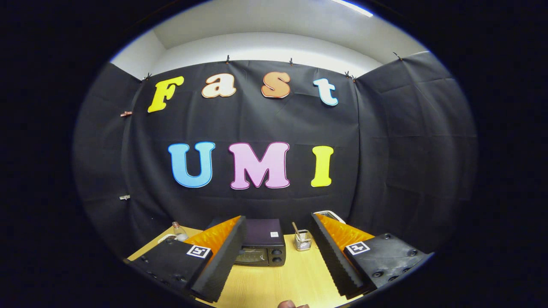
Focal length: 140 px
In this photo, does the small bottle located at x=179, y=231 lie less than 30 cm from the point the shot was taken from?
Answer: No
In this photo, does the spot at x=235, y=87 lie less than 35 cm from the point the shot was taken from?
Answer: No
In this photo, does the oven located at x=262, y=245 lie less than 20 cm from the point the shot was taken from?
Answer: No
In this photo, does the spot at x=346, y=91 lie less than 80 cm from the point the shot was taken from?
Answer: No
